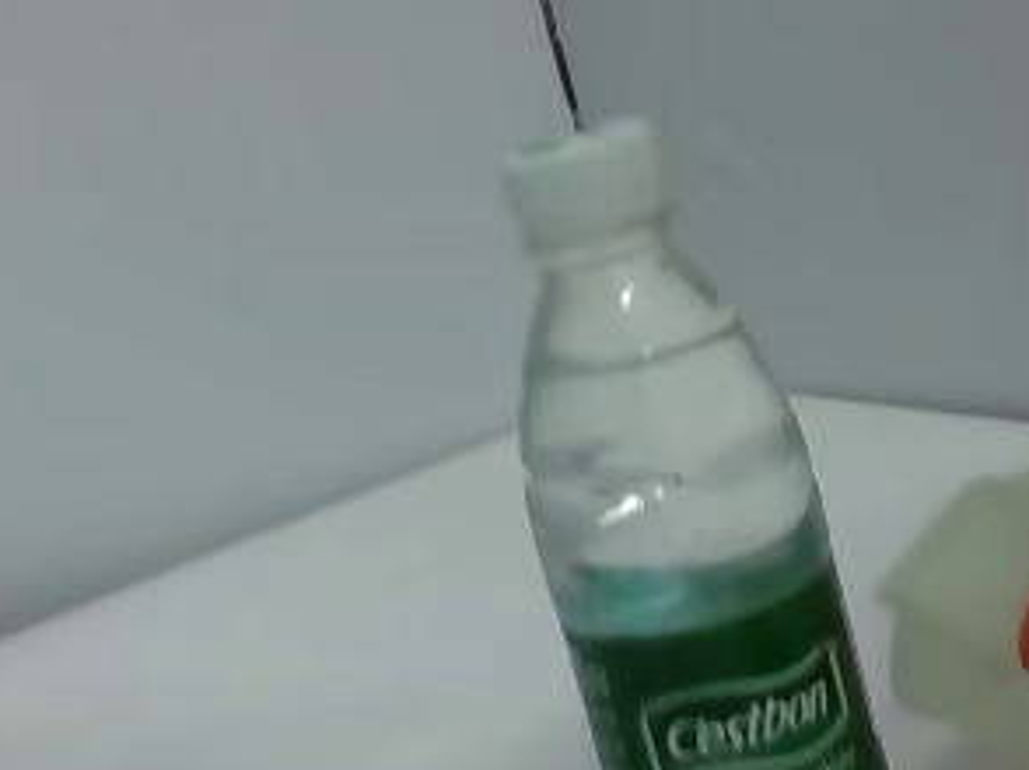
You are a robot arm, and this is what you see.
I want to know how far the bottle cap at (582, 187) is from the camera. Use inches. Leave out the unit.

16.4

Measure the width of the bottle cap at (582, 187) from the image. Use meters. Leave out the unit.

0.031

